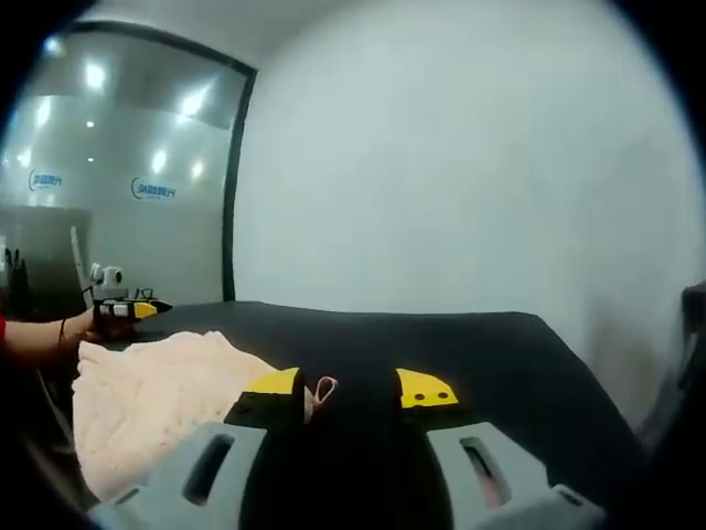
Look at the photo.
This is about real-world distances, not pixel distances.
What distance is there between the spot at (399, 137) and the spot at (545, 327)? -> About 62.8cm, straight-line.
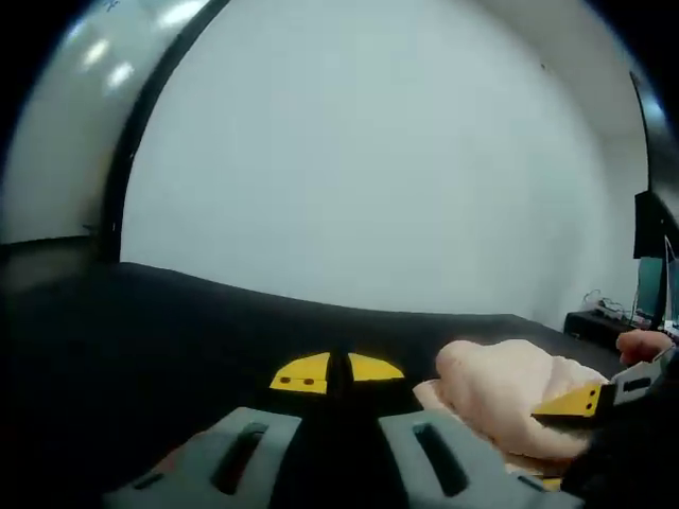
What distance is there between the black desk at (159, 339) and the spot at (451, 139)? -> About 70.3cm, straight-line.
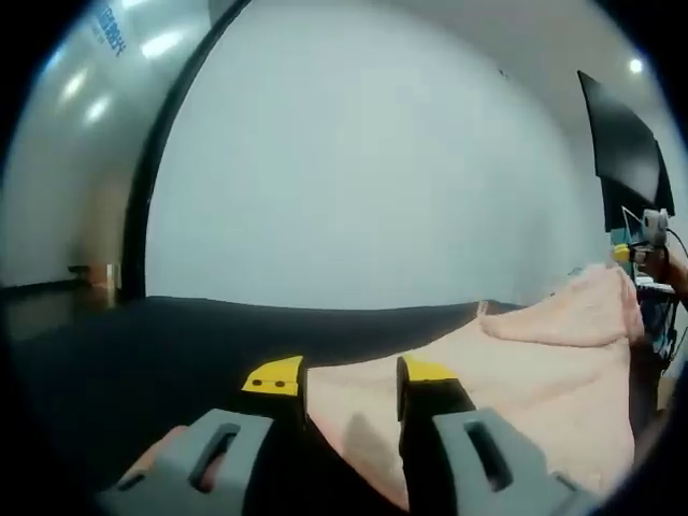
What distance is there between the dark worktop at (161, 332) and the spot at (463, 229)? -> About 87.8cm, straight-line.
